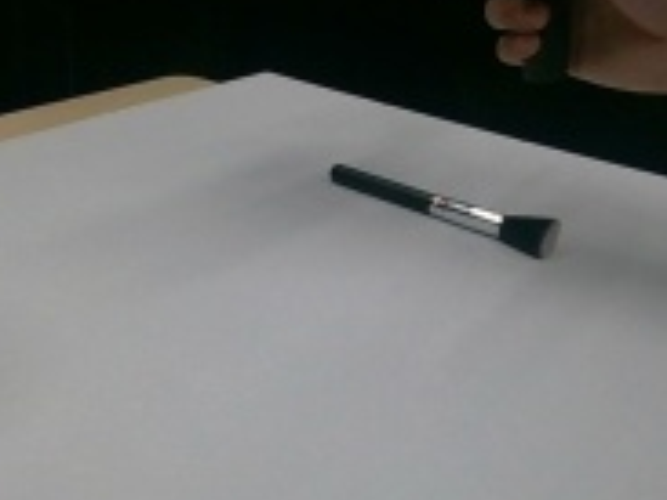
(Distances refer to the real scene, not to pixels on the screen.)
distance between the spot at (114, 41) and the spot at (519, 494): 1503 millimetres.
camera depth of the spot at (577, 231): 492 millimetres.
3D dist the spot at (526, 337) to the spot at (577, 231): 144 millimetres.
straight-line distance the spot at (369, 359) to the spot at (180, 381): 82 millimetres.
